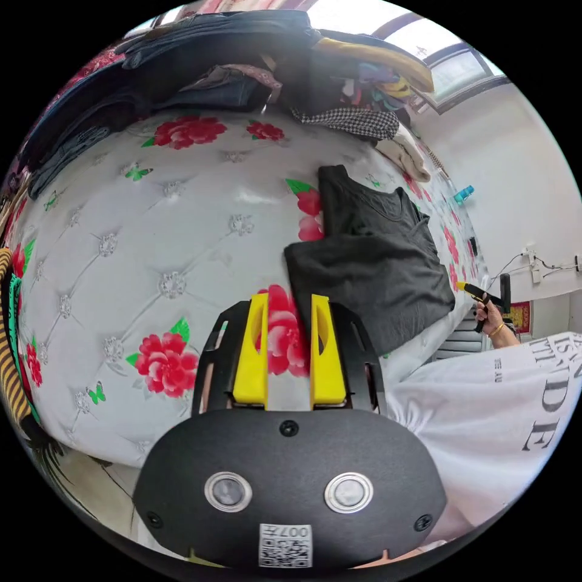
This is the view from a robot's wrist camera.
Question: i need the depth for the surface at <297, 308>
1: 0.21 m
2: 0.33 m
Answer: 2

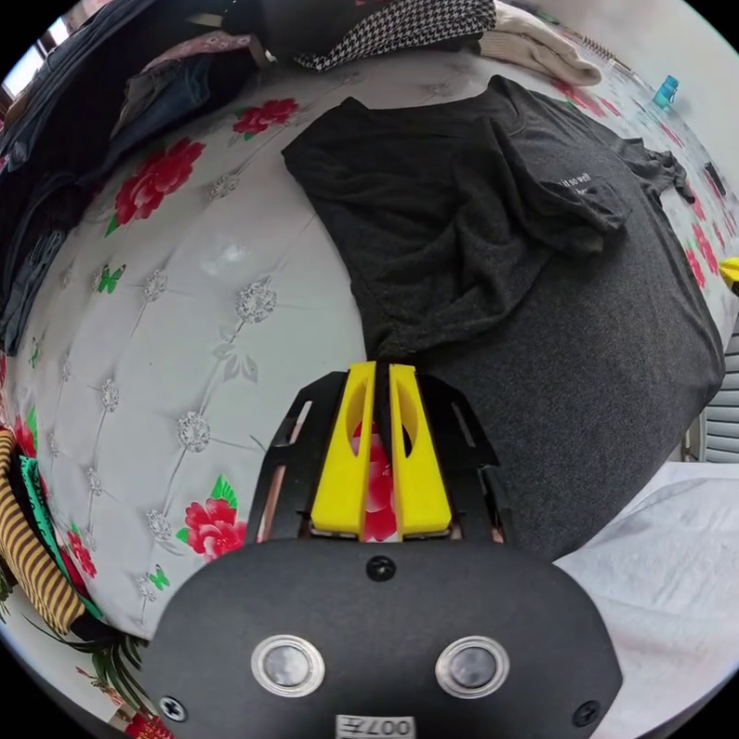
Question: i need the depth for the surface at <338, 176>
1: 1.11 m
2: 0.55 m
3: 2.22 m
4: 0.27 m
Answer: 4

